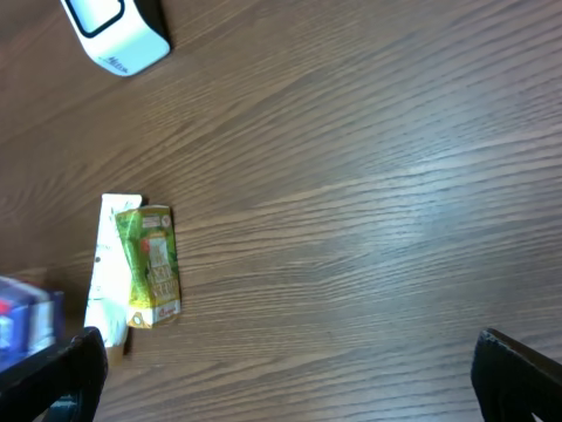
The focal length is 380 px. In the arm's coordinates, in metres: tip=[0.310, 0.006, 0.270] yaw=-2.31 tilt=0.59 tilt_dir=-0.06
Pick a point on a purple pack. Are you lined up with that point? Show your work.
Purple pack: at (5, 312)
Spot straight below the gripper: (404, 252)
Error right in the picture ≈ -0.406 m
Error up in the picture ≈ -0.075 m
Picture right, in the arm's axes = (cos(yaw), sin(yaw)) = (cos(-2.31), sin(-2.31)) = (-0.674, -0.739)
Picture up, in the arm's axes = (-sin(yaw), cos(yaw)) = (0.739, -0.674)
Move = error right × picture right + error up × picture up = -0.406 × (-0.674, -0.739) + (-0.075) × (0.739, -0.674) = (0.218, 0.351) m
Target = tip + move = (0.310, 0.006) + (0.218, 0.351) = (0.528, 0.357) m
Distance to move = √(0.218² + 0.351²) = 0.413 m
Lined up (within 0.02 m)? 0.413 ≥ 0.02, so no
